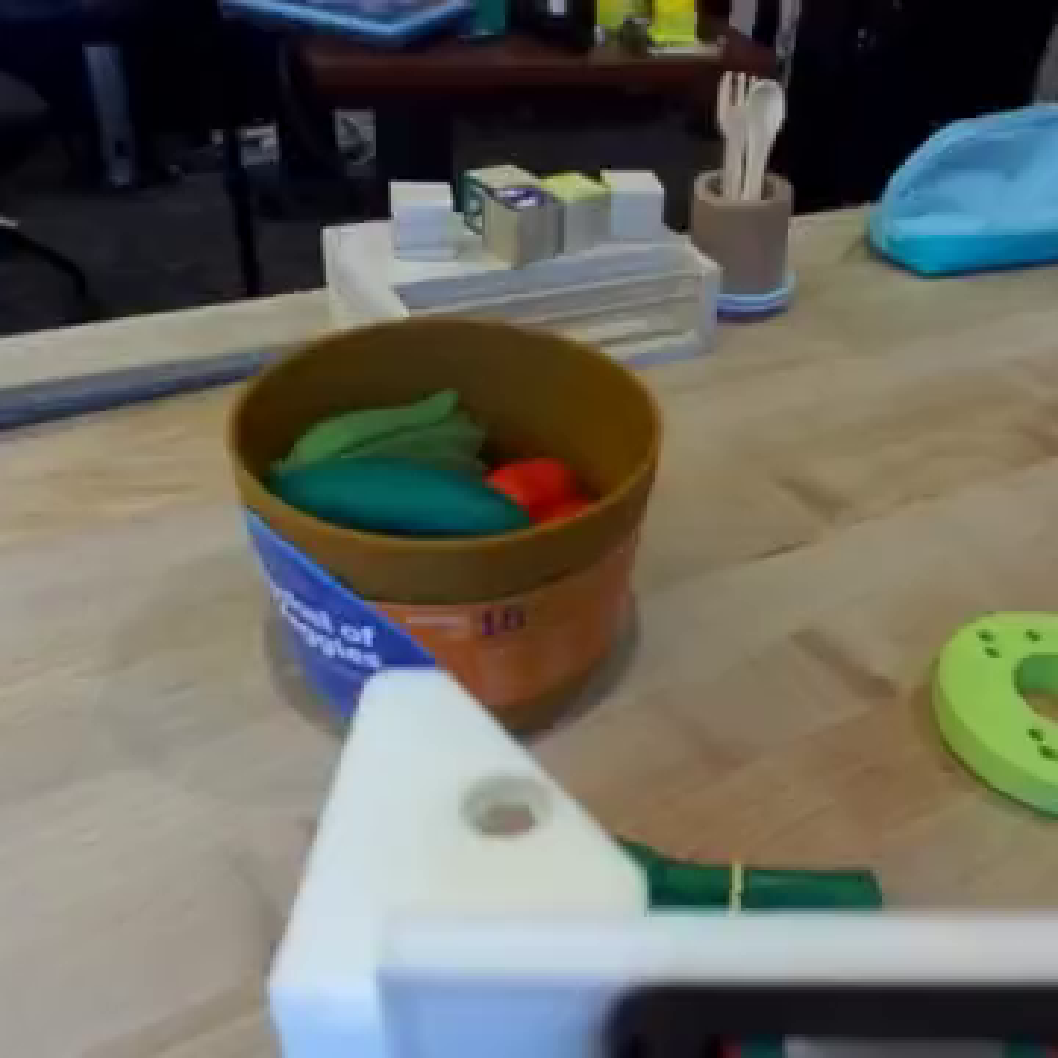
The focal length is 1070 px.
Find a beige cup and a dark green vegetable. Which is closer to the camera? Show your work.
Beige cup: at (742, 230), depth ≈ 61.0 cm
Dark green vegetable: at (401, 498), depth ≈ 31.3 cm
Compare the depths: 31.3 < 61.0
Closer: dark green vegetable
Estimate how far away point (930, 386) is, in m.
0.598
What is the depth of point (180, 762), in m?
0.349
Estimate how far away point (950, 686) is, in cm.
38.5
